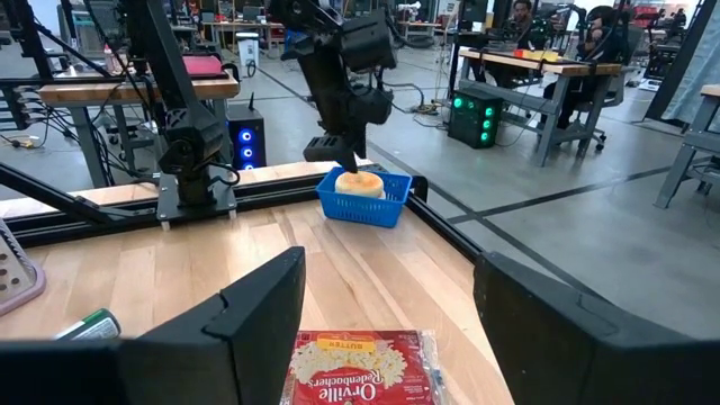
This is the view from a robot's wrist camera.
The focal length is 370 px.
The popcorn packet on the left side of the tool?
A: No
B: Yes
B

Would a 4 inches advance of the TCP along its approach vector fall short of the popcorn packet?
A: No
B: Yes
B

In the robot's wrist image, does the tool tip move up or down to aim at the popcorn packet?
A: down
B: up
A

